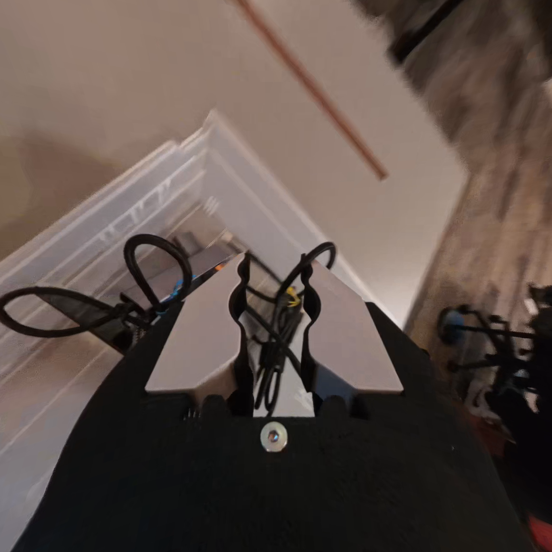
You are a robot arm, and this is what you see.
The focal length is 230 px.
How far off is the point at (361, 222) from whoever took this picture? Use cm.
33.1cm.
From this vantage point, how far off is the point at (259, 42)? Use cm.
It's about 27.7cm away.
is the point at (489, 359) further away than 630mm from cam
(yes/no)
yes
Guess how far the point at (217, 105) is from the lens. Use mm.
Approximately 253mm.
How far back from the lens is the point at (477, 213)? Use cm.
176.4cm.
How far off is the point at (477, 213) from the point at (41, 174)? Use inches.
approx 93.4in
